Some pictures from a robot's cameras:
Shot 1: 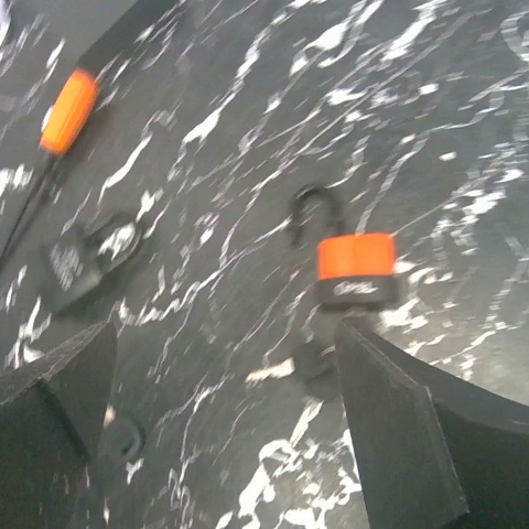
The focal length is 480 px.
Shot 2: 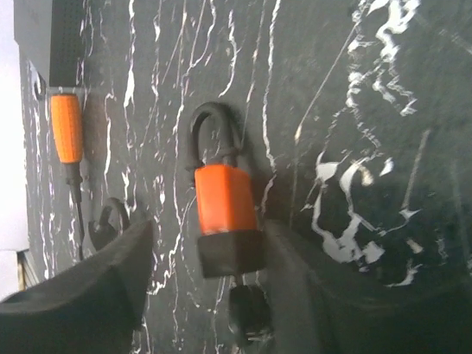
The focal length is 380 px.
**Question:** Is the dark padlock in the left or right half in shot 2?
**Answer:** left

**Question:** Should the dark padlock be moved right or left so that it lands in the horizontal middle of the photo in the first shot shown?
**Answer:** right

